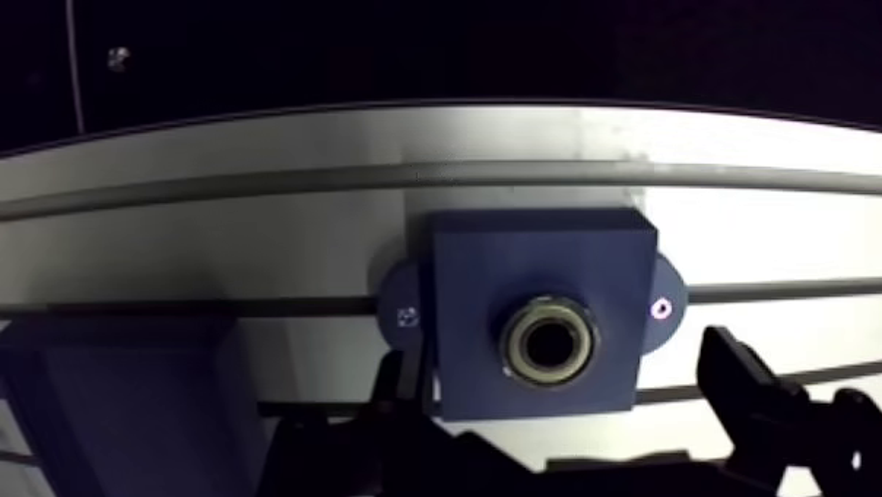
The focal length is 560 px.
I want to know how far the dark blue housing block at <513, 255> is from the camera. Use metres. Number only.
0.180
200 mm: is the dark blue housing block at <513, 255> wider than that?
No
